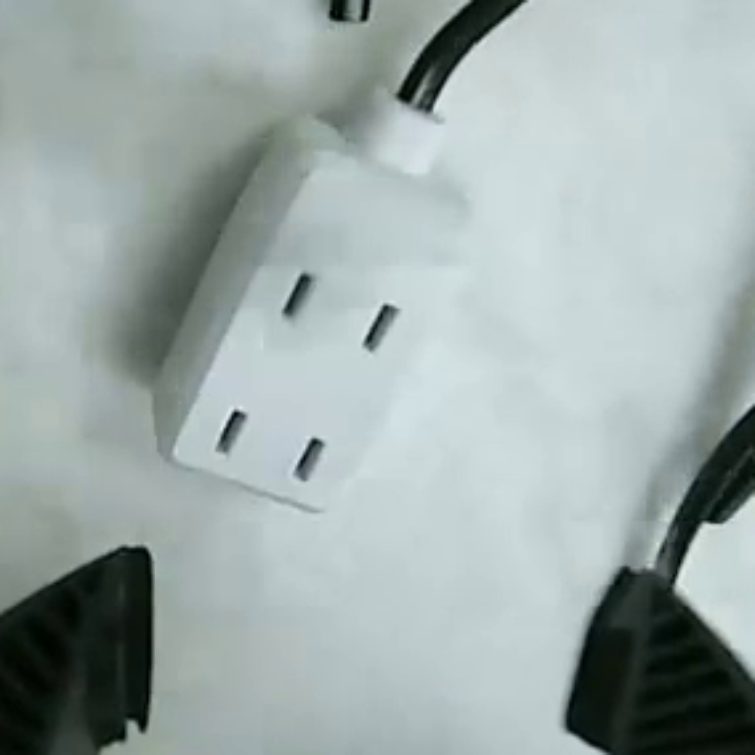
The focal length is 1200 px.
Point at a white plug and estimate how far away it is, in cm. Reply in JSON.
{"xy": [336, 269], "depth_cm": 15.9}
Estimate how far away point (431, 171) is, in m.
0.169
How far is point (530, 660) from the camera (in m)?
0.216
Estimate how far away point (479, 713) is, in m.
0.223
